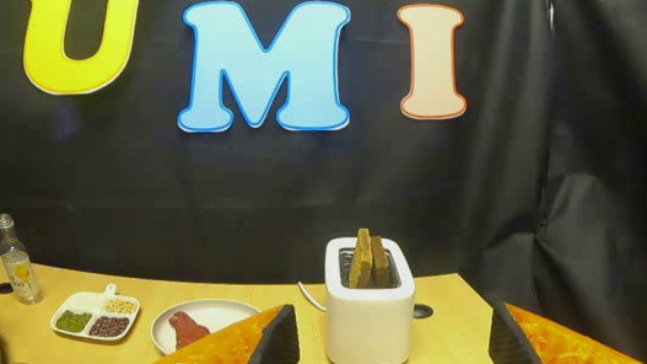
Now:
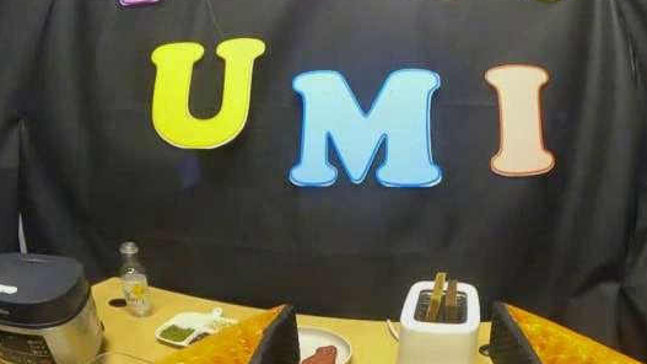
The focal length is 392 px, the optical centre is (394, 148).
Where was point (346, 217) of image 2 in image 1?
[243, 166]
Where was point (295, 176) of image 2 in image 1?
[184, 121]
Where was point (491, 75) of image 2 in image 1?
[404, 13]
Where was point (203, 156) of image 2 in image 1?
[79, 102]
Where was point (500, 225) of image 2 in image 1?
[407, 173]
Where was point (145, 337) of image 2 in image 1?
[41, 330]
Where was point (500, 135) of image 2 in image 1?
[411, 76]
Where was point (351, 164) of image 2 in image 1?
[248, 105]
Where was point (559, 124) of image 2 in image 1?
[470, 68]
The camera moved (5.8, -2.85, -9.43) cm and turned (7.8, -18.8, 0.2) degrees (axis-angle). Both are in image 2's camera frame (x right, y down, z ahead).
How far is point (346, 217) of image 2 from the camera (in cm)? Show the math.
Same point in image 1: (243, 166)
Lens distortion: too large to triangulate
Estimated depth ≈ 91.3 cm
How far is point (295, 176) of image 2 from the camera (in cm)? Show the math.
Same point in image 1: (184, 121)
Lens distortion: too large to triangulate
Estimated depth ≈ 91.2 cm
